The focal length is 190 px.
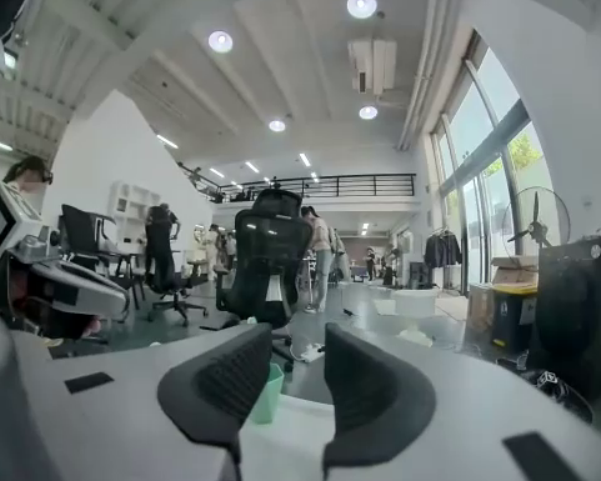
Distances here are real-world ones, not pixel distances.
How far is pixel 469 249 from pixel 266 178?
795.8 centimetres

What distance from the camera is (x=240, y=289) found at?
114.9 cm

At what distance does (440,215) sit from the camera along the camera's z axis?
4.83m

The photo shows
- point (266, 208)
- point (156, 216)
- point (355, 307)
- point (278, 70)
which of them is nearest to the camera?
point (266, 208)

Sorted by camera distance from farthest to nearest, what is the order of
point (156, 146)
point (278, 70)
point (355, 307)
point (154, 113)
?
point (154, 113), point (278, 70), point (156, 146), point (355, 307)

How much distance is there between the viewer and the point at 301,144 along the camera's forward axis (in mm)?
7206

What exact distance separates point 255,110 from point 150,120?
15.226 ft

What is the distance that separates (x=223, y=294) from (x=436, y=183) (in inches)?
248.86

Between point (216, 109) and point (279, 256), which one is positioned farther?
point (216, 109)

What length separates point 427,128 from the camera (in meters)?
4.83

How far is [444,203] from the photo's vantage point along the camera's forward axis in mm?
4738

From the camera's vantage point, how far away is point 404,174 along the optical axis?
639.5 cm

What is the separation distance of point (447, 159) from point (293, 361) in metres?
6.16

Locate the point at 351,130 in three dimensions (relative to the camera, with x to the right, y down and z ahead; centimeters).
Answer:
(206.5, -438.0, 679.0)

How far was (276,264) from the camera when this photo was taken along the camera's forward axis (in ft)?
3.95

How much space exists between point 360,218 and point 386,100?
14.353 feet

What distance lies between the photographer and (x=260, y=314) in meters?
1.12

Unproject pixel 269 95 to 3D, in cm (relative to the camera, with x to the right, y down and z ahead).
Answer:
(-110.4, -519.1, 572.3)

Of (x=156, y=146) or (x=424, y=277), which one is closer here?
(x=156, y=146)

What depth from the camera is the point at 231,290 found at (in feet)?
3.79

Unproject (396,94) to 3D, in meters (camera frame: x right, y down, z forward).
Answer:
(3.027, -4.531, 4.646)

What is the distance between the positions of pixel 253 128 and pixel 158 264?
306.61 inches
